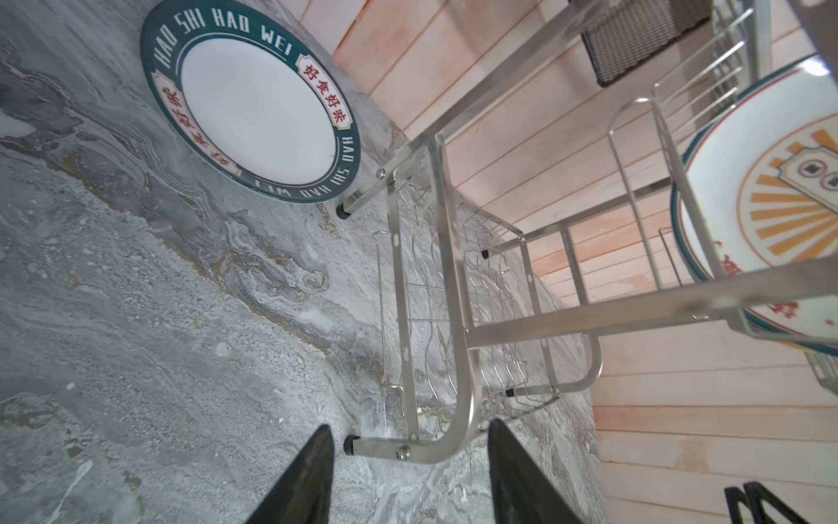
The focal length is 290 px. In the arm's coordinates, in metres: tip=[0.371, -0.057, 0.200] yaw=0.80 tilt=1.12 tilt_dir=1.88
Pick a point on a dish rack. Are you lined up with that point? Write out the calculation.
Dish rack: at (475, 339)
Spot straight below the gripper: (236, 427)
Error right in the image ≈ 0.082 m
Error up in the image ≈ 0.046 m
Image right, in the arm's axes = (cos(yaw), sin(yaw)) = (cos(0.80), sin(0.80)) = (0.697, 0.717)
Image up, in the arm's axes = (-sin(yaw), cos(yaw)) = (-0.717, 0.697)
Move = error right × image right + error up × image up = 0.082 × (0.697, 0.717) + 0.046 × (-0.717, 0.697) = (0.024, 0.091) m
New position = tip + move = (0.371, -0.057) + (0.024, 0.091) = (0.395, 0.034) m
Distance to move = √(0.024² + 0.091²) = 0.094 m
Lined up (within 0.02 m)? 0.094 ≥ 0.02, so no
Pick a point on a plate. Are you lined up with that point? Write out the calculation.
Plate: at (248, 95)
Spot straight below the gripper: (236, 427)
Error right in the image ≈ -0.056 m (measured parallel to the ground, though from here the point appears right of the landing spot)
Error up in the image ≈ 0.280 m
Image right, in the arm's axes = (cos(yaw), sin(yaw)) = (cos(0.80), sin(0.80)) = (0.697, 0.717)
Image up, in the arm's axes = (-sin(yaw), cos(yaw)) = (-0.717, 0.697)
Move = error right × image right + error up × image up = -0.056 × (0.697, 0.717) + 0.280 × (-0.717, 0.697) = (-0.240, 0.155) m
New position = tip + move = (0.371, -0.057) + (-0.240, 0.155) = (0.131, 0.098) m
Distance to move = √((-0.240)² + 0.155²) = 0.286 m
Lined up (within 0.02 m)? 0.286 ≥ 0.02, so no
